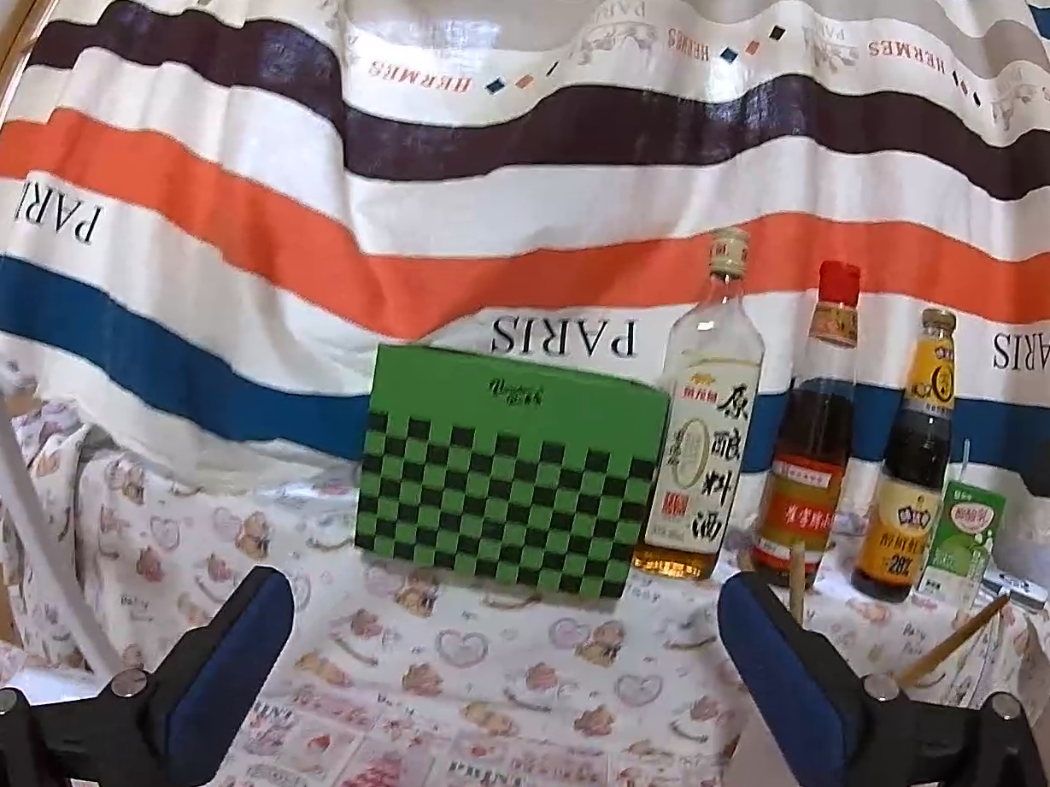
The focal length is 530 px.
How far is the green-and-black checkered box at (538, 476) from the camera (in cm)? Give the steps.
True size ≈ 17.1 cm
Opposite edges: (365, 447), (649, 495)
Apparent size = sqrt((649 - 365)^2 + (495 - 447)^2) = 288 px
Distance from the camera = focal length * true size / apparent size = 530 * 17.1 / 288 = 31.5 cm
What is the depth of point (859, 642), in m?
0.315
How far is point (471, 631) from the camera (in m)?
0.339
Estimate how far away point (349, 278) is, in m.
0.360
